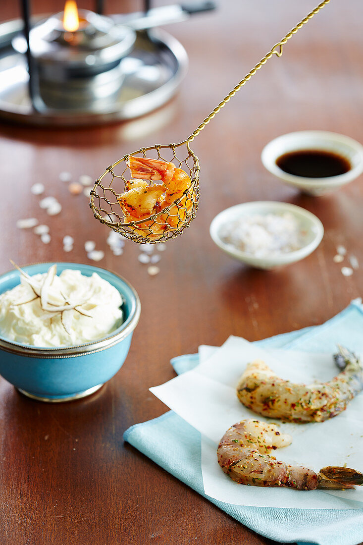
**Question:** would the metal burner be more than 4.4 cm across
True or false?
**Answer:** true

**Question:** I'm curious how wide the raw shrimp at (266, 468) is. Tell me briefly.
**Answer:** The raw shrimp at (266, 468) is roughly 3.2 cm across.

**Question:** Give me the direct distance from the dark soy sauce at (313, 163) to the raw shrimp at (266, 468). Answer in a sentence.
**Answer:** The distance of the dark soy sauce at (313, 163) from the raw shrimp at (266, 468) is about 33.5 cm.

